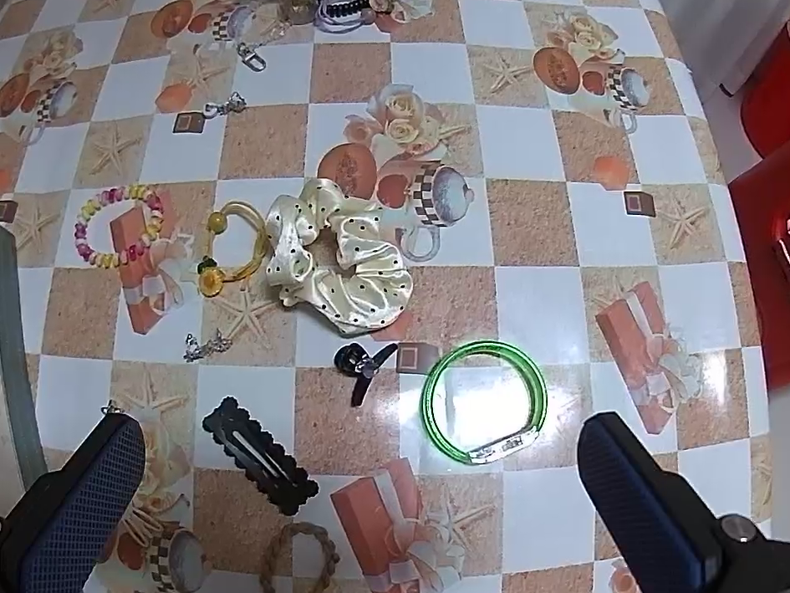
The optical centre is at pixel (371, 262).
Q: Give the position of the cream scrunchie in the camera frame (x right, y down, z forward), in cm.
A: (0.1, 1.6, 31.0)
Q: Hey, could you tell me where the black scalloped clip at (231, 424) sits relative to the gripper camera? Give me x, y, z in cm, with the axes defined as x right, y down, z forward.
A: (-8.0, 9.4, 30.3)
